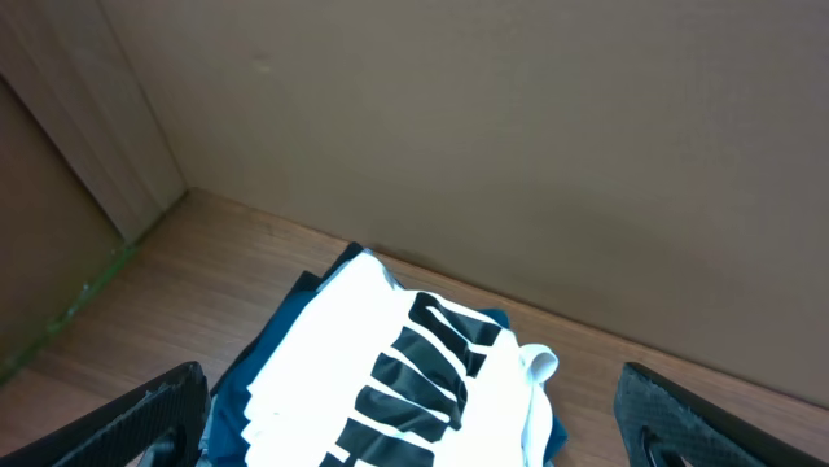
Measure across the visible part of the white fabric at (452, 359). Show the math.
True span ~ 23.6 cm
Edge pixels: (270, 359), (556, 359)
Apparent span = 556 - 270 = 286 px
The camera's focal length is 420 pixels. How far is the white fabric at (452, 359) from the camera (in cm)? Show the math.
Distance from the camera = focal length * true span / apparent span = 420 * 23.6 / 286 = 34.7 cm
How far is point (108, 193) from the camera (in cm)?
50.3
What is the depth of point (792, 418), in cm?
46.8
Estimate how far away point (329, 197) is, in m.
0.507
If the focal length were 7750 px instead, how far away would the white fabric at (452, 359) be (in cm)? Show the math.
Distance from the camera = focal length * true span / apparent span = 7750 * 23.6 / 286 = 639.5 cm
